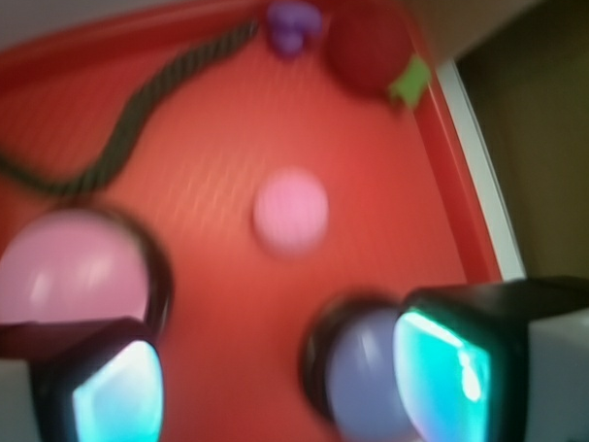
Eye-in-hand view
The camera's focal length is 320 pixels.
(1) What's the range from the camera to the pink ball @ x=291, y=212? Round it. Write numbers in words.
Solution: nineteen centimetres
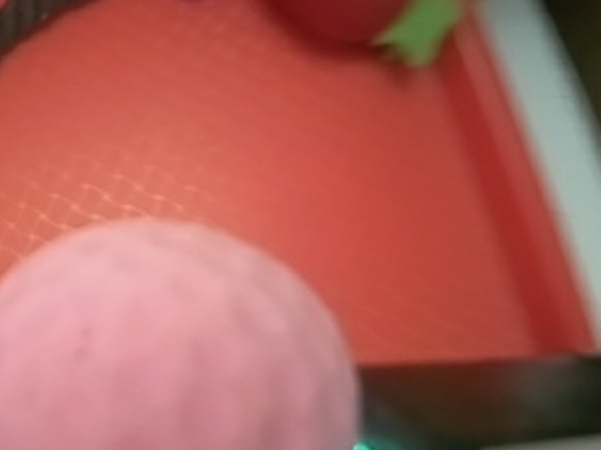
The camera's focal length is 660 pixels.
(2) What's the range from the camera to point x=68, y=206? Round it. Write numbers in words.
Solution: twenty-four centimetres
